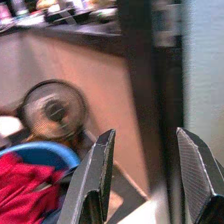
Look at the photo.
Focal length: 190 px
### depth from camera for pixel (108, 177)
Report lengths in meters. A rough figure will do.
0.08 m.

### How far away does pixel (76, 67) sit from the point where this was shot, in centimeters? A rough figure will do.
91 cm.

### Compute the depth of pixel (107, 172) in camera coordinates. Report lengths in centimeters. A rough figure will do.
8 cm.

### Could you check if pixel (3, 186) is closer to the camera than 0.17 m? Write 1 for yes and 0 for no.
0

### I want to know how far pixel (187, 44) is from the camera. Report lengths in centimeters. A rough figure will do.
26 cm.

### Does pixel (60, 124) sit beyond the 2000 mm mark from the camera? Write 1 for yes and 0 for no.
0

